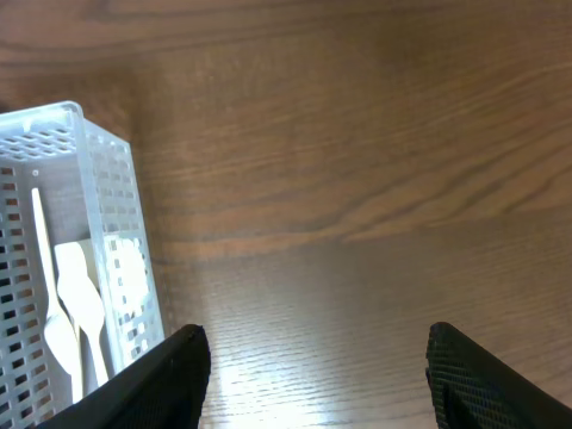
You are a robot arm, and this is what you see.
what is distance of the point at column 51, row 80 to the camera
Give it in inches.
Roughly 14.4 in
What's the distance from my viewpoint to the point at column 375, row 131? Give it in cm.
Roughly 34.1 cm
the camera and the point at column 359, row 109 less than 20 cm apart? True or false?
False
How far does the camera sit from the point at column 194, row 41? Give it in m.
Roughly 0.355 m
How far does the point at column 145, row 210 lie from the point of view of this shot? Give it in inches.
Roughly 14.2 in
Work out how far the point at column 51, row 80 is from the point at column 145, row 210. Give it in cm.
Roughly 14.9 cm
